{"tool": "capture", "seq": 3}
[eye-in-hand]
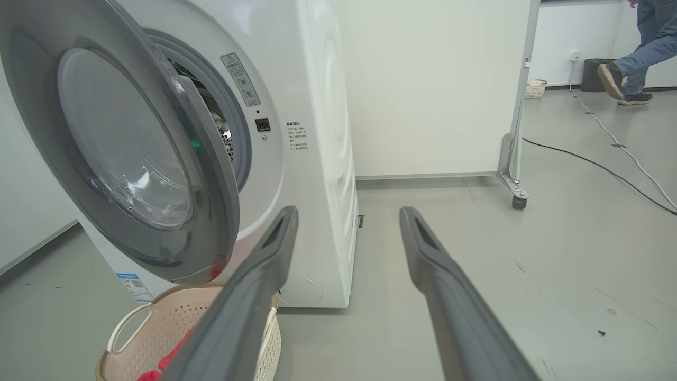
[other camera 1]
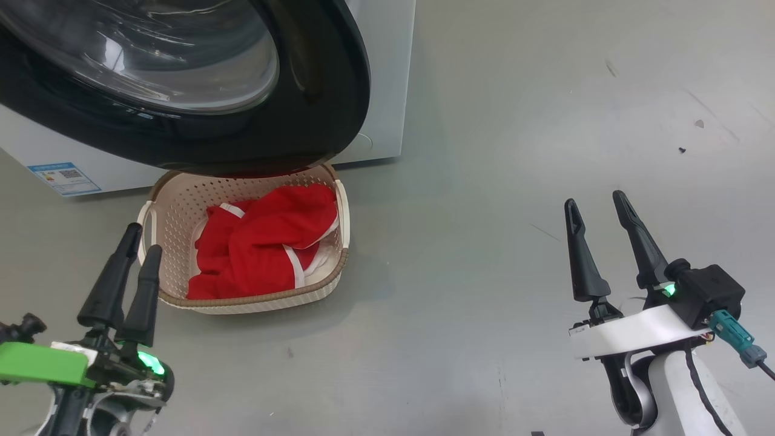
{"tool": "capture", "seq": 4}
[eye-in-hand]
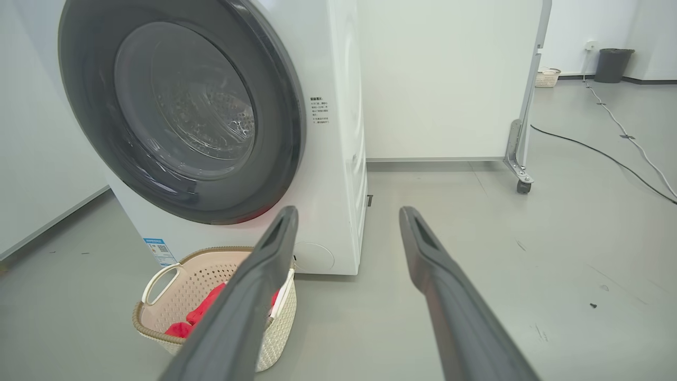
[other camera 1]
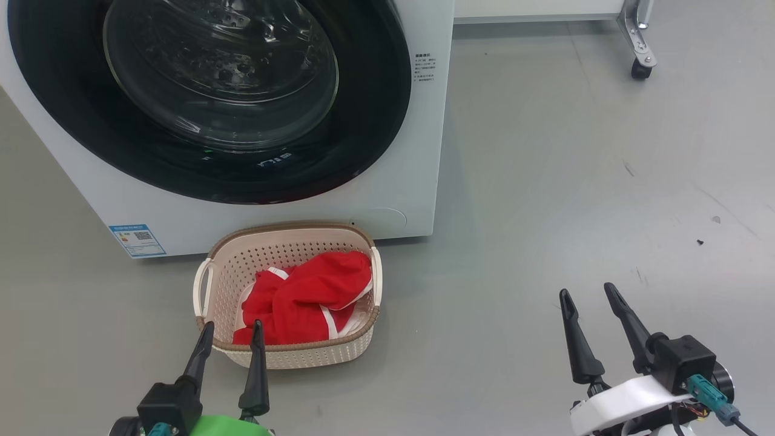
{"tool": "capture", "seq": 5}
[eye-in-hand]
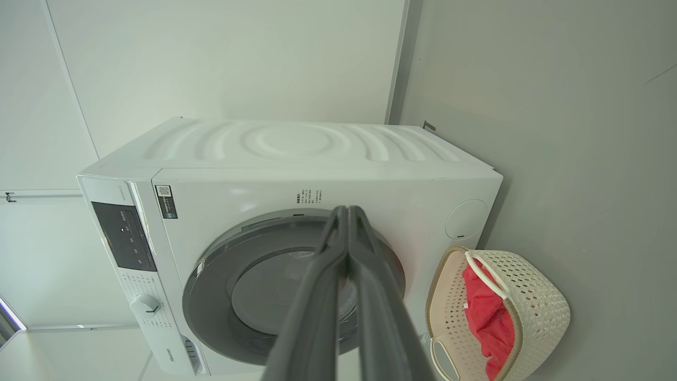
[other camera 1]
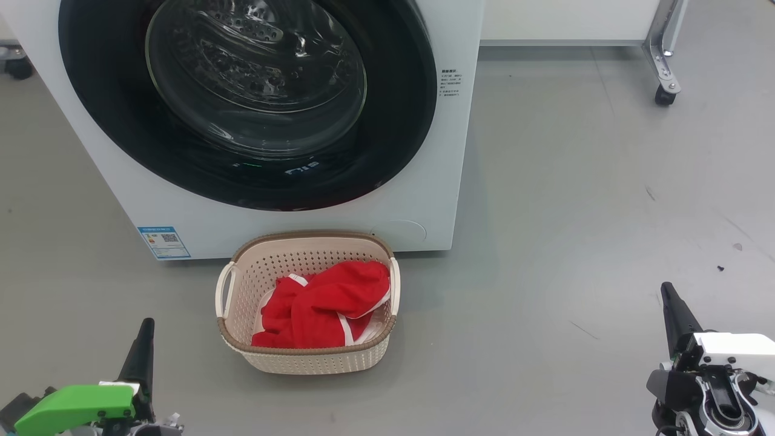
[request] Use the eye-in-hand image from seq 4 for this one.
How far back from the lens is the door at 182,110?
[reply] 517 millimetres, roughly.
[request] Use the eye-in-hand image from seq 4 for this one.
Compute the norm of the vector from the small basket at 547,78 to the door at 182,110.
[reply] It comes to 3005 millimetres.
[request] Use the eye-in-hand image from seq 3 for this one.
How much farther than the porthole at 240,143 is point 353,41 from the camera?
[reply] Estimated 397 millimetres.
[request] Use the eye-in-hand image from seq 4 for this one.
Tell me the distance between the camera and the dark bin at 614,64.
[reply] Around 2132 millimetres.
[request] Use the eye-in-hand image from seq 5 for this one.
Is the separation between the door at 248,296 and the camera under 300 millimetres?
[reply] No.
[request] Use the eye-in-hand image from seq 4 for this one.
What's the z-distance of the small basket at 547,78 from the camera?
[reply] I'd estimate 2288 millimetres.
